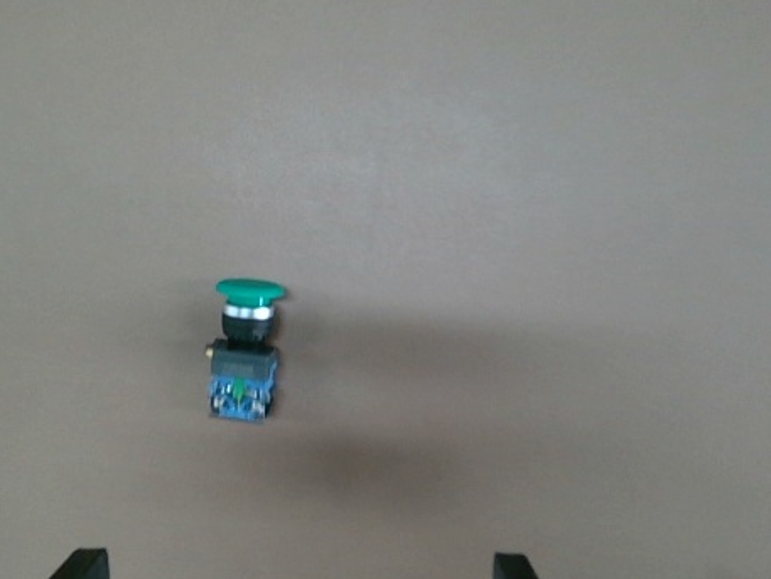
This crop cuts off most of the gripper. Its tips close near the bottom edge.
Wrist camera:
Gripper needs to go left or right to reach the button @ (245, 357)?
Pretty sure it's left.

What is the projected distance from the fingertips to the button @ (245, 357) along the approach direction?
Approximately 20.6 centimetres.

